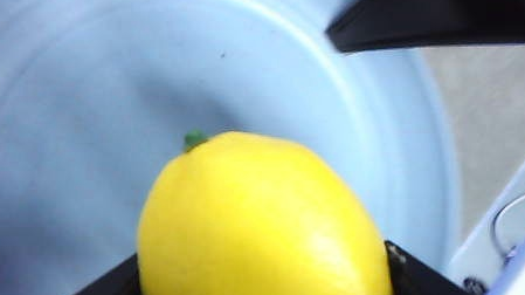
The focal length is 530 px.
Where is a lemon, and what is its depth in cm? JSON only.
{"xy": [266, 286], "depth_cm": 11.0}
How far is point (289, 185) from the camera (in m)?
0.12
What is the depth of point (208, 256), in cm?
11.3
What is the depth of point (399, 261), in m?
0.13
